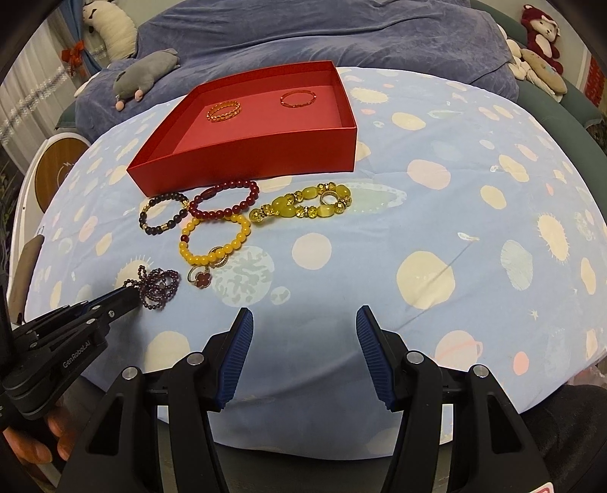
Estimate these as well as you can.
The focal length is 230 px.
What distance separates the point at [356, 220] from the camera? Reply in plain English.

183 millimeters.

Tell me by how much the point at [321, 140] is farther from the camera than the point at [109, 327]. Reply in plain English.

Estimated 57 millimeters.

Need the farther of the point at [283, 187] and the point at [447, 291] from the camera. Reply in plain English.

the point at [283, 187]

If I drew a straight line from the point at [109, 327] to the point at [283, 187], how long would it be? Reply in plain English.

190 millimeters

What's the straight distance from the point at [378, 402] over to the point at [356, 220]? Reply in plain English.

roughly 134 millimeters

